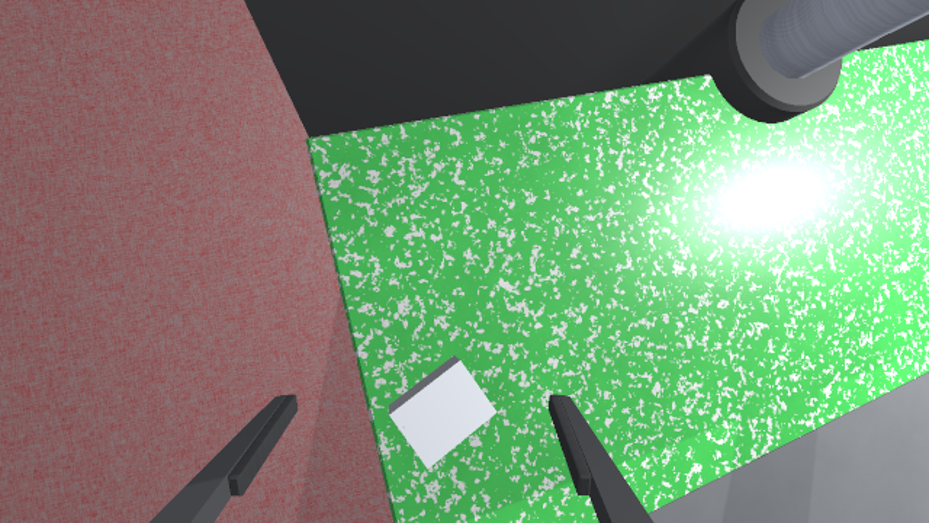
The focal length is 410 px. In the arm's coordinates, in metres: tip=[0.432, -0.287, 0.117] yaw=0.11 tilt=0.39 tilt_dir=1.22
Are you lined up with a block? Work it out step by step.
Block: at (440, 411)
Where the gripper would land: (404, 349)
Error right in the picture ≈ 0.018 m
Error up in the picture ≈ -0.029 m
Picture right, in the arm's axes = (cos(yaw), sin(yaw)) = (cos(0.11), sin(0.11)) = (0.994, 0.110)
Picture up, in the arm's axes = (-sin(yaw), cos(yaw)) = (-0.110, 0.994)
Move = error right * picture right + error up * picture up = 0.018 * (0.994, 0.110) + (-0.029) * (-0.110, 0.994) = (0.021, -0.027) m
Target = tip + move = (0.432, -0.287) + (0.021, -0.027) = (0.453, -0.314) m
Length of the move = sqrt(0.021^2 + (-0.027)^2) = 0.034 m
Lined up (within 0.02 m)? 0.034 >= 0.02, so no
